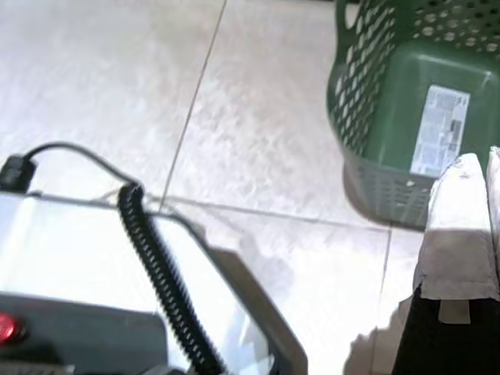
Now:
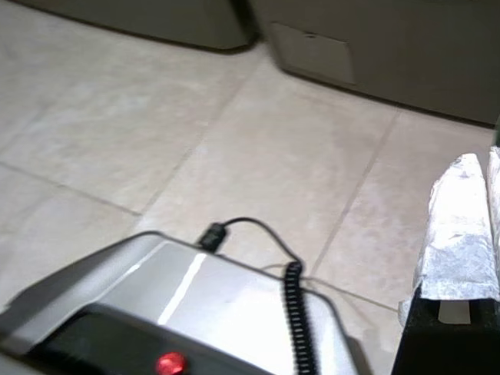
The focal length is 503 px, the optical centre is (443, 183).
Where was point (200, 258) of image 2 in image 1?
[6, 202]
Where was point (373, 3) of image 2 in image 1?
out of view
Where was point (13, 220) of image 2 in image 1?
out of view
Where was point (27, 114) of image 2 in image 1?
out of view
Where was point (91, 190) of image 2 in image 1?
out of view
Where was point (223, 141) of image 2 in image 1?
[4, 53]
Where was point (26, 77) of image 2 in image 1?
out of view
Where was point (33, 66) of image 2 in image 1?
out of view
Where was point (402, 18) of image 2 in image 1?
out of view
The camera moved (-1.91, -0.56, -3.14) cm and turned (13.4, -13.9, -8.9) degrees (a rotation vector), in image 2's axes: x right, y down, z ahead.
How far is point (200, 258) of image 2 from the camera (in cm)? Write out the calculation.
Same point in image 1: (6, 202)
Lens distortion: too large to triangulate
Depth ≈ 56.2 cm
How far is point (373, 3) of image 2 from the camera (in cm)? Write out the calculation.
Same point in image 1: out of view, so can't triangulate
Depth ≈ 78.7 cm
